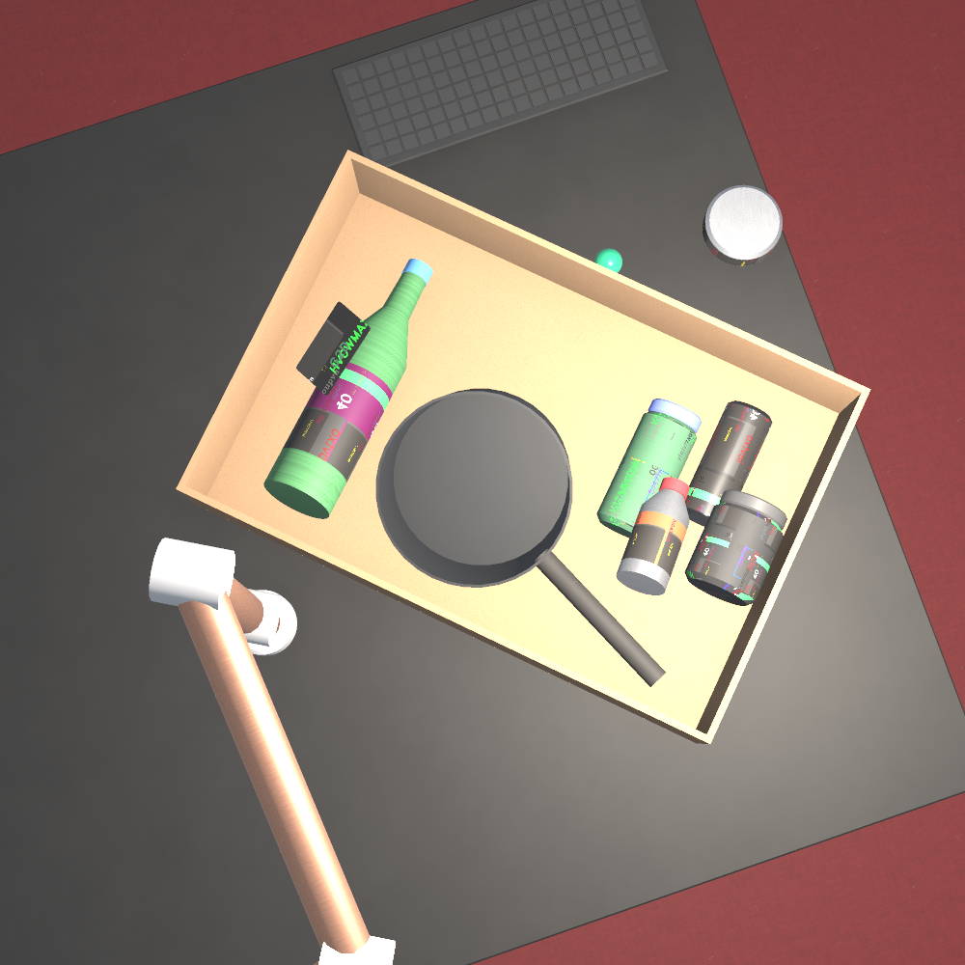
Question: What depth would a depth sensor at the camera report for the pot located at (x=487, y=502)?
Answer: 1.83 m

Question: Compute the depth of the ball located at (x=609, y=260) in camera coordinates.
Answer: 1.87 m

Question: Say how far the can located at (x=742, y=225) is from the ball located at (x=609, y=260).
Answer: 0.15 m

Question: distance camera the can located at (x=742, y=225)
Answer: 1.87 m

